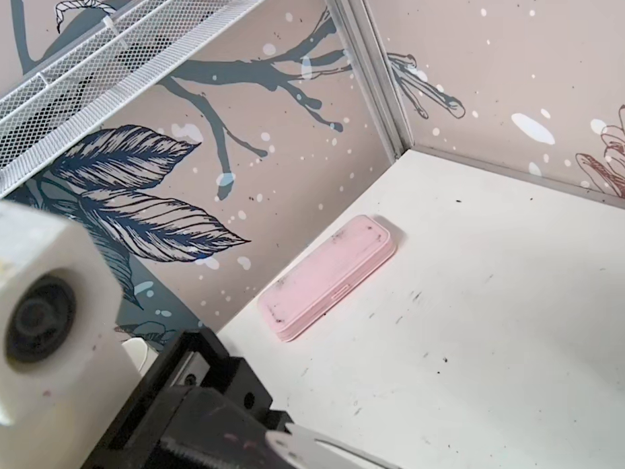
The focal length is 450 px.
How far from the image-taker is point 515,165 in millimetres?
657

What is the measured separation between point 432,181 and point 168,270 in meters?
0.422

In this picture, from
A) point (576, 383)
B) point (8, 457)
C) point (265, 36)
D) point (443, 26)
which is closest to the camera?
point (8, 457)

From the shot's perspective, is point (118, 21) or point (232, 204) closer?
point (118, 21)

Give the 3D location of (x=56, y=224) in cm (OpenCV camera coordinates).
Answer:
(-5.3, -0.1, 10.0)

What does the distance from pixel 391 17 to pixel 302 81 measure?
0.157 meters

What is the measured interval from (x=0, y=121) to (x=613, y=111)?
662 millimetres

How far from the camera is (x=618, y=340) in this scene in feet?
1.305

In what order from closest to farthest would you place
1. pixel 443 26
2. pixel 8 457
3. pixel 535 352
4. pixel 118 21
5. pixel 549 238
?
pixel 8 457 < pixel 535 352 < pixel 549 238 < pixel 118 21 < pixel 443 26

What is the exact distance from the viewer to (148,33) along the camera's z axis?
576 mm

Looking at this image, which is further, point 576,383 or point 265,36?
point 265,36

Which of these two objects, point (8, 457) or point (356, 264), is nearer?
point (8, 457)

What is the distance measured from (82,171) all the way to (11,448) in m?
0.569

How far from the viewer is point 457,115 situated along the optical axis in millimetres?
701

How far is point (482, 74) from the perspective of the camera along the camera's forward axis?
61.4 centimetres

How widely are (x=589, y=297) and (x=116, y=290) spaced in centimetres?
46.9

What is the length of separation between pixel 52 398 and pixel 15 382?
12 millimetres

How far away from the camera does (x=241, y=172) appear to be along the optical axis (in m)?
0.726

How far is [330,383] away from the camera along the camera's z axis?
1.726 ft

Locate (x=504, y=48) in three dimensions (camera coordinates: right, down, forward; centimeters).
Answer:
(23.8, -20.9, 56.5)

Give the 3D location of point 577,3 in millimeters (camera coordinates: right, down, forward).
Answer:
(269, -214, 463)

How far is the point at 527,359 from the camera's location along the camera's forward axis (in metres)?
0.428

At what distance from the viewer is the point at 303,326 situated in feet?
1.971
